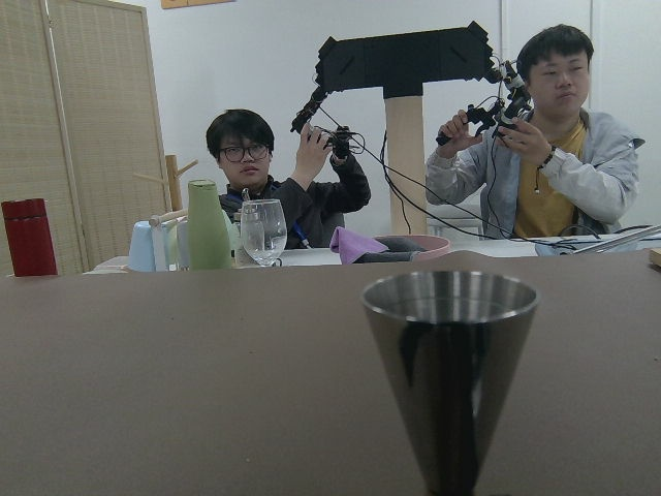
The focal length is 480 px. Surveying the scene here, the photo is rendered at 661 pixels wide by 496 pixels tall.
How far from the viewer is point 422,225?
124.6 centimetres

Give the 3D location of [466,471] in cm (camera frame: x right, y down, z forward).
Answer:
(3.7, 6.0, 13.0)

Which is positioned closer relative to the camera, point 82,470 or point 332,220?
point 82,470

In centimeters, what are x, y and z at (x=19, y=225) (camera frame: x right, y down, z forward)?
(-51.4, -4.1, 78.8)

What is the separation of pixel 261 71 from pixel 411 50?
148.2cm

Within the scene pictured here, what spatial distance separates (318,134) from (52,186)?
1097mm

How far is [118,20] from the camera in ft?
6.437

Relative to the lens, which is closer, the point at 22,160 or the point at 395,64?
the point at 395,64

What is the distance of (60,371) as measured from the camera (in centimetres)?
38.8

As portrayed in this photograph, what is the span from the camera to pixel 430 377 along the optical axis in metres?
0.117

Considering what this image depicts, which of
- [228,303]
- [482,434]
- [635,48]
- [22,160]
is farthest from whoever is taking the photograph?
[635,48]

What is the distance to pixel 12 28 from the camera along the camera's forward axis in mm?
1633

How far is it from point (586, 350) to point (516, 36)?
238.1 centimetres

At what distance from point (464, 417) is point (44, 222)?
87.1cm

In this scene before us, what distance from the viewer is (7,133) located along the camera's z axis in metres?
1.615

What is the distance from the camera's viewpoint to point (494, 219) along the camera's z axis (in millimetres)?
1609

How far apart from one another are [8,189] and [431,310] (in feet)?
6.104

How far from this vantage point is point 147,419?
0.305 meters

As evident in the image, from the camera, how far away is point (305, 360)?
1.236 feet

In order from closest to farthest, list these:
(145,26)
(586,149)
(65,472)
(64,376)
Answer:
(65,472), (64,376), (586,149), (145,26)

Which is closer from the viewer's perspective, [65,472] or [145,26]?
[65,472]

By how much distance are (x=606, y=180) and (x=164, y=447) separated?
4.412 ft

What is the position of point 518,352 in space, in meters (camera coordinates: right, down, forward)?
(0.047, 0.026, 0.121)
